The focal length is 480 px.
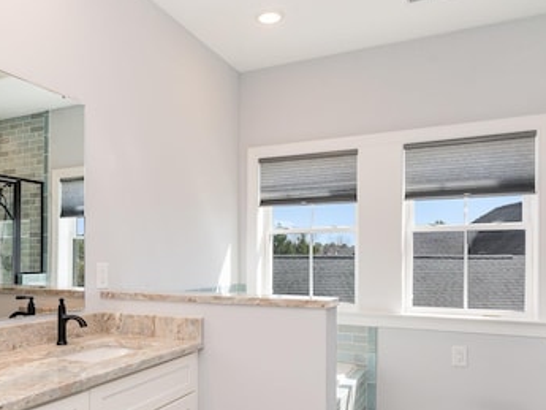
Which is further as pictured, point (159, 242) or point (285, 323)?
point (159, 242)

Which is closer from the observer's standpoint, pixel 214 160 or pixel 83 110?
pixel 83 110

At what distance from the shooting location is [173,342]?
6.98 feet

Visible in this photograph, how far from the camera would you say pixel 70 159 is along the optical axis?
7.52ft

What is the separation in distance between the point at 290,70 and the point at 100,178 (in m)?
2.09

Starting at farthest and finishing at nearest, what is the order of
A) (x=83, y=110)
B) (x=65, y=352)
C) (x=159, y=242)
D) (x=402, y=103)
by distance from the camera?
(x=402, y=103), (x=159, y=242), (x=83, y=110), (x=65, y=352)

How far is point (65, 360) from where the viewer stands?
1.74 meters

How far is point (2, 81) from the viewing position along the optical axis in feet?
6.40

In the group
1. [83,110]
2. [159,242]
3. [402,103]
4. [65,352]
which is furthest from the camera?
[402,103]

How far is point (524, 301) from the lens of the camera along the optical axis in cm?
339

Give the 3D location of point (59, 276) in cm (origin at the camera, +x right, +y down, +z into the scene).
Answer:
(-104, 34, 220)

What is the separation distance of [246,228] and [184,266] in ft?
3.08

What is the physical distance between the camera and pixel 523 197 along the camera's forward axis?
3.46 metres

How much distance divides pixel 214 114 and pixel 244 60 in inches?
20.8

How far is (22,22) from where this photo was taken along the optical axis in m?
2.05

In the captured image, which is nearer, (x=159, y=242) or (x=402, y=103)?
(x=159, y=242)

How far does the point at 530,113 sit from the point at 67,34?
286 centimetres

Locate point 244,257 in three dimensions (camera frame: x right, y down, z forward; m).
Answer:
(-0.25, 0.45, 4.06)

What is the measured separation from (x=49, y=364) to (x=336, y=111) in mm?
2890

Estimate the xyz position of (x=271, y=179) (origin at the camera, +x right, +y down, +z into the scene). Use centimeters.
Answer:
(-3, -20, 407)

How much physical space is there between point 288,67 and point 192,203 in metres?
1.44

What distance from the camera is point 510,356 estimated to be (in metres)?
3.30

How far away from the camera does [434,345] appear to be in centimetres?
345
